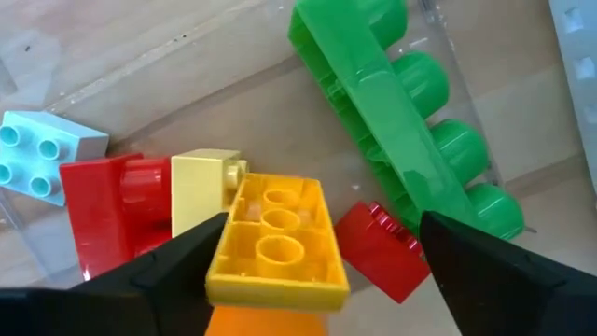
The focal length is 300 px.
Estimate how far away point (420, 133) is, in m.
0.11
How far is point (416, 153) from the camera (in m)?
0.11
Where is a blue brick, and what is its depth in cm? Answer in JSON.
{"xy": [47, 141], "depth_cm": 12.1}
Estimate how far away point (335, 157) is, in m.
0.14
